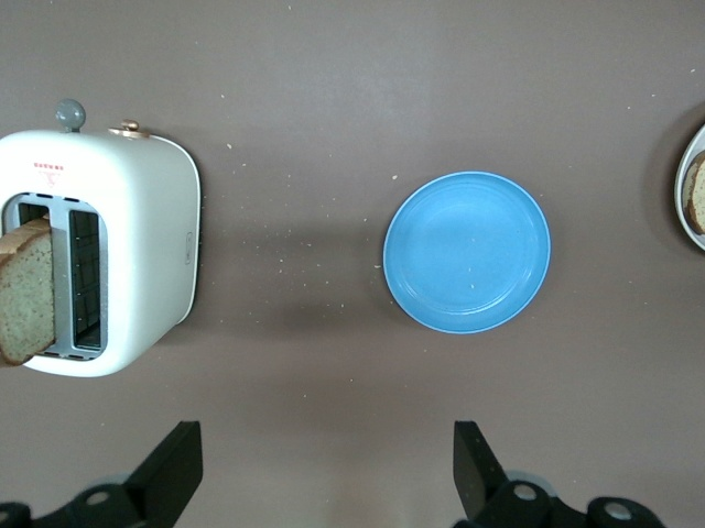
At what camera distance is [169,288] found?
1.472ft

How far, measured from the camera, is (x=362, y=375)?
57.5cm

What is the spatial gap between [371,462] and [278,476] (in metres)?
0.139

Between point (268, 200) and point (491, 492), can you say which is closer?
point (491, 492)

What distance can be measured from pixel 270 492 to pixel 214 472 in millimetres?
87

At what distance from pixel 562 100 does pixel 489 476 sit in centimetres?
48.7

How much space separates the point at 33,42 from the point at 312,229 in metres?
0.367

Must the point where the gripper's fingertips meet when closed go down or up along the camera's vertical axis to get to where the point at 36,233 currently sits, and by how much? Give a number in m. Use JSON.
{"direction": "up", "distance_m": 0.091}

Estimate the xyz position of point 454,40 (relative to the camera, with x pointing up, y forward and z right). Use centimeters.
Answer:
(25.2, 46.7, 10.8)

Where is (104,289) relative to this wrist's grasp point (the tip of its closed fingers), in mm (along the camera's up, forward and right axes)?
(44, 209, -212)

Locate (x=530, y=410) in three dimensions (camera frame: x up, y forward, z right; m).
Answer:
(-0.197, 0.589, 0.242)

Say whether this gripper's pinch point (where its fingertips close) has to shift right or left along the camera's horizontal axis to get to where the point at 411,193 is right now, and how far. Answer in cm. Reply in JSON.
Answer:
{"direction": "right", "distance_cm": 7.6}

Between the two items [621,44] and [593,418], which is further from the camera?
[593,418]

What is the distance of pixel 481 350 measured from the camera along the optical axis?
1.852ft

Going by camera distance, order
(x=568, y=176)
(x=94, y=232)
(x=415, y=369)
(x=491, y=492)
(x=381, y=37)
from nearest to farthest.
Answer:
(x=491, y=492) → (x=94, y=232) → (x=381, y=37) → (x=568, y=176) → (x=415, y=369)

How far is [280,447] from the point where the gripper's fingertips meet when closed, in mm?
492

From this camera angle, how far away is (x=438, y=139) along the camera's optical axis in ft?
1.622

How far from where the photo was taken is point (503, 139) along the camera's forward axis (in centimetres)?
49.4

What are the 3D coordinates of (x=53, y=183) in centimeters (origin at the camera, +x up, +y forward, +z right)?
(7.1, 34.8, -24.9)

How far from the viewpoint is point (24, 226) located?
35.2 cm

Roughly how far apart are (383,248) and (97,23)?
0.405m

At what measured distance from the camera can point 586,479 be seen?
61.9 centimetres

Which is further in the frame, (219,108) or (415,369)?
(415,369)

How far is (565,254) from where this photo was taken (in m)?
0.530

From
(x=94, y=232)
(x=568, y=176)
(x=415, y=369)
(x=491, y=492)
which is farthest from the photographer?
(x=415, y=369)

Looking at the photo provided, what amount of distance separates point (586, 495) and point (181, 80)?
2.569ft

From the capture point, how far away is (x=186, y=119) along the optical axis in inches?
19.25
